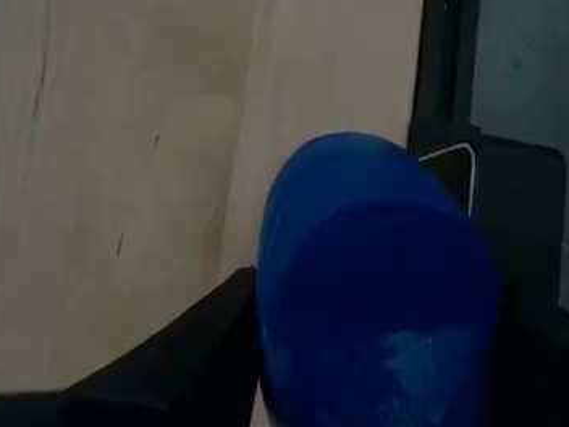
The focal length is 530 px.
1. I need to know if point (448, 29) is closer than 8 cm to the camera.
No.
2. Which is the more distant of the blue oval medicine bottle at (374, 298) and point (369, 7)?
Point (369, 7) lies farther out.
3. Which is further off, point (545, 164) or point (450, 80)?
Farther: point (450, 80)
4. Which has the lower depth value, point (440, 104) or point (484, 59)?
Point (440, 104), by the look of it.
